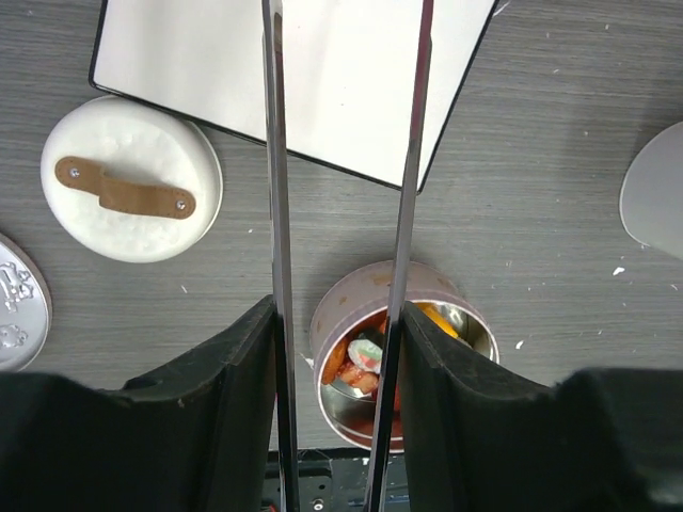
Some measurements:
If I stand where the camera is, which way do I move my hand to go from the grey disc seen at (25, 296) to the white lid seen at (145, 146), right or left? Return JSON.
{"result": "right"}
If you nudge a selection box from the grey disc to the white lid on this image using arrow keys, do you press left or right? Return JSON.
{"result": "right"}
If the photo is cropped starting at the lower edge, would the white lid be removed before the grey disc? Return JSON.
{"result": "no"}
